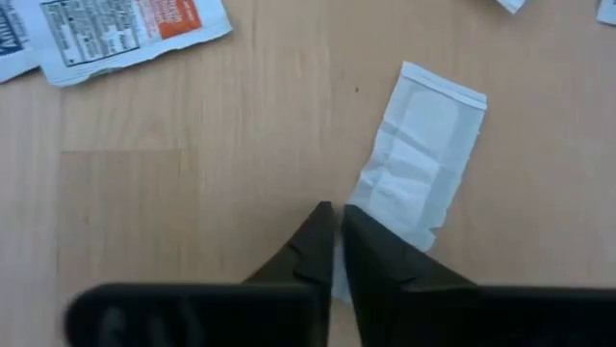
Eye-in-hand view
Prompt: Where along the depth axis is the wooden desk at pixel <192, 125>, counting from the camera, in millimeters? Reply in plain English.
Response: 97 millimeters from the camera.

Prompt: The spot at pixel <488, 76> — depth, in millimeters? Reply in plain English.
Response: About 109 millimeters from the camera.

Prompt: Checking: how far is the spot at pixel <305, 54> from my camera right now, in millimeters? Reply in plain English.
Response: 100 millimeters from the camera.

Prompt: camera to the spot at pixel <135, 232> distance pls
I need it in millimeters. Reply in plain English.
Response: Its depth is about 93 millimeters.

